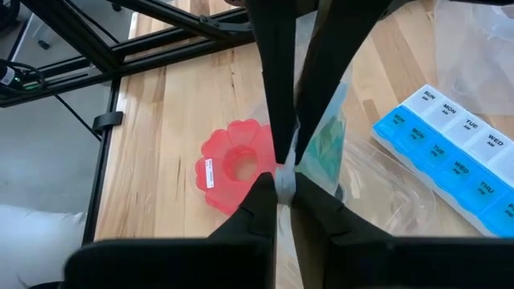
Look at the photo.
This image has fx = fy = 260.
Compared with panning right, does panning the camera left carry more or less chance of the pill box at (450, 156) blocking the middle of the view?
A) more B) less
B)
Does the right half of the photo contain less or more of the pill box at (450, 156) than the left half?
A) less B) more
B)
